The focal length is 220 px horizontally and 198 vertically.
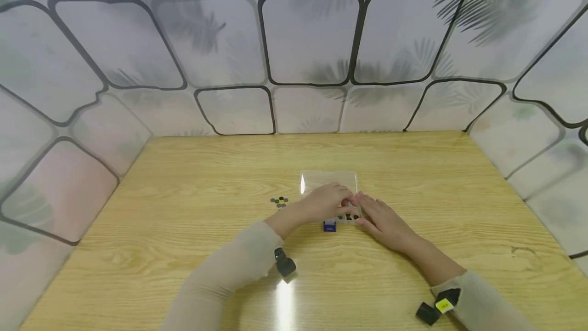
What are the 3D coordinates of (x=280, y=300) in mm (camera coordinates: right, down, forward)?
(-22, 265, 389)

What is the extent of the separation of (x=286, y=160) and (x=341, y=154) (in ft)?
0.518

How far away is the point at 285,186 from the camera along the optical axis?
1.819 ft

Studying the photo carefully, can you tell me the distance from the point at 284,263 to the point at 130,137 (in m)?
0.554

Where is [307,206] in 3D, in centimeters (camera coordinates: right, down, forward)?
(2.5, 8.1, 39.0)

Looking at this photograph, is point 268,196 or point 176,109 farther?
point 176,109

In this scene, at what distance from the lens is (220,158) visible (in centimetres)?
62.9

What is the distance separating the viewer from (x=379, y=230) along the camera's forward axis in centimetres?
44.0

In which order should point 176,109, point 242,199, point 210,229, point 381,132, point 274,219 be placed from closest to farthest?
1. point 274,219
2. point 210,229
3. point 242,199
4. point 176,109
5. point 381,132

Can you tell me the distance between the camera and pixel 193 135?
0.699 meters

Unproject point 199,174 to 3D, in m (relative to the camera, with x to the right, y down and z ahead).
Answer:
(-0.250, 0.027, 0.589)

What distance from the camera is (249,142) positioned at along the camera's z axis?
0.682 metres

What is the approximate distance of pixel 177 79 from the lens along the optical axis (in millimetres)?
513

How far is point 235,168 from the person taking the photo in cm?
60.3

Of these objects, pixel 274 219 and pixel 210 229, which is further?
pixel 210 229

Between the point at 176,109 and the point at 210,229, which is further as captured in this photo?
the point at 176,109

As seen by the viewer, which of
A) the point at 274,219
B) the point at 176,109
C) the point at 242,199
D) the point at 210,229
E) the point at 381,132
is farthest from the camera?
the point at 381,132

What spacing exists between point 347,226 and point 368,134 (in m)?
0.347

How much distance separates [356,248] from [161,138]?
25.86 inches

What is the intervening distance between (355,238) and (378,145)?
0.323 metres

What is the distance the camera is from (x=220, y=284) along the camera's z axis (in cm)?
31.6

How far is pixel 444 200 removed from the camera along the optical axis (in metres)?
0.510

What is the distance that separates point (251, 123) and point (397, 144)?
43.4 centimetres
